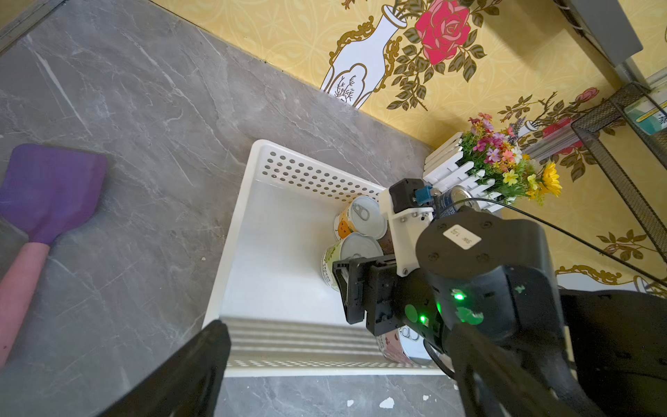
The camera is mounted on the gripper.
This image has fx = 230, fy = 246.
| the white holed basket @ (230, 252) ahead of fingertips along the gripper's pointing direction (cm) | 13.3 |
| forward distance from the gripper tips along the gripper's axis to the green can @ (346, 249) (cm) | 21.1 |
| forward distance from the gripper tips along the gripper's axis to the yellow can @ (361, 216) (cm) | 27.2 |
| sideways alignment to the green can @ (346, 249) (cm; use signs: + is right) | 1.7 |
